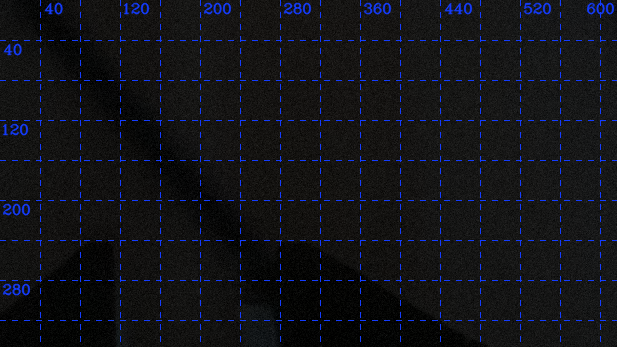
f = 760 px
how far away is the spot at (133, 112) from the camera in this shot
Roughly 14.0 cm from the viewpoint.
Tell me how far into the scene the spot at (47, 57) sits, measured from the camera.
14.3 cm from the camera.
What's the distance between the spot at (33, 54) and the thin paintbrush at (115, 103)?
Estimated: 2.0 cm.
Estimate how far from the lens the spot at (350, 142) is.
The camera is 14.9 cm from the spot at (350, 142).
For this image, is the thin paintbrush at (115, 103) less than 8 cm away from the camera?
No
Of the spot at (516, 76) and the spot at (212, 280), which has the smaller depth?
That would be the spot at (212, 280).
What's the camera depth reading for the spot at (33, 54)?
That's 14.2 cm.
